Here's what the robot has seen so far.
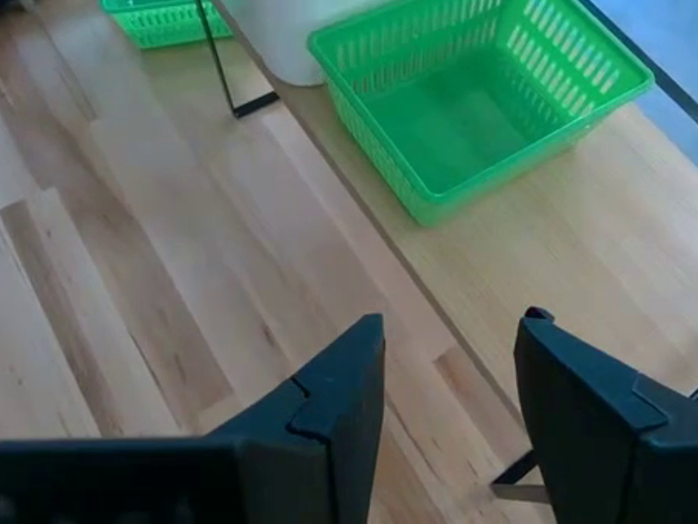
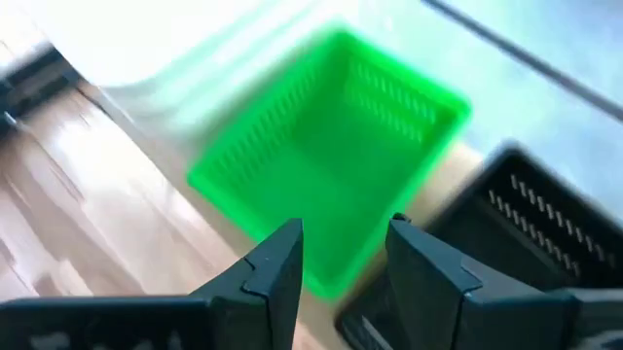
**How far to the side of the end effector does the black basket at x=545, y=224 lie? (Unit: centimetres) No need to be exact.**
14 cm right

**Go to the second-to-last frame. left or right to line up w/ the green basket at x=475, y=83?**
right

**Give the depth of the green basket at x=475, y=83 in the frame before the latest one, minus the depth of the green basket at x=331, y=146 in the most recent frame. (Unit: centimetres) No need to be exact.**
6 cm

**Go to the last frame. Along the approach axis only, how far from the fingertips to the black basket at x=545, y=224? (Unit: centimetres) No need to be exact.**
9 cm

